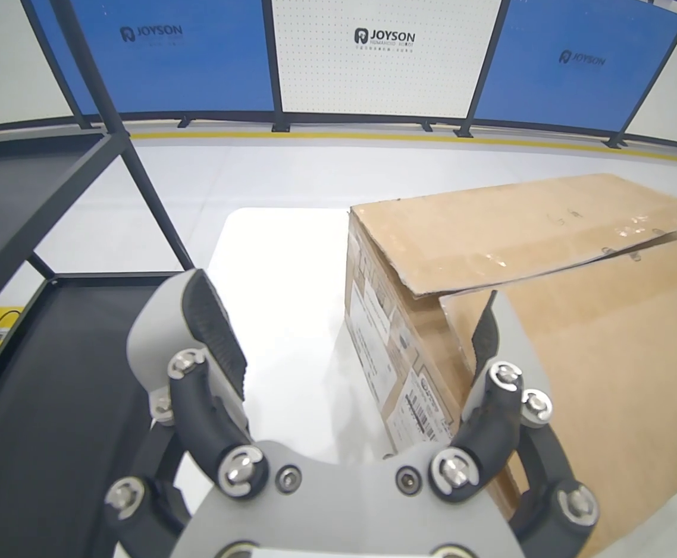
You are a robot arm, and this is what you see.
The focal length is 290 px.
What's the as-the-crow-flies distance from the spot at 552,24 to the box at pixel 532,299? (Unit: centimetres) Answer: 267.7
Estimate depth: the box at pixel 532,299. (Unit: centimetres) Answer: 14.0
Estimate the true distance between the spot at 480,176 and the spot at 629,370. (Unit: centimetres) Answer: 200.9
How big is the depth gap between the spot at 564,25 and the spot at 629,370? (Unit: centimetres) Answer: 156.8
What's the camera depth reading for the spot at 304,106? (Unit: centimetres) Answer: 209.7
Measured from the camera, is the spot at 552,24 farther than the spot at 446,196? Yes or no? Answer: Yes
Depth comparison between the spot at 480,176 and the spot at 338,434: which is farther? Answer: spot at 480,176
